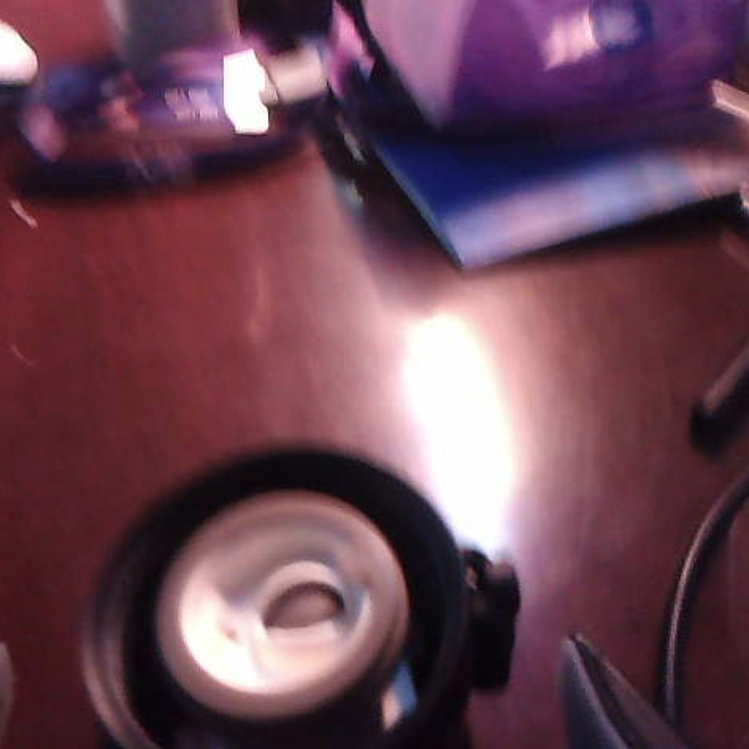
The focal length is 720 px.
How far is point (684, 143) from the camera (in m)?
0.287
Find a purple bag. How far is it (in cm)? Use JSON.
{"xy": [480, 57], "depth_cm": 26.4}
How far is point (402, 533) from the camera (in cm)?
12.8
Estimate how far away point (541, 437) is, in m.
0.197
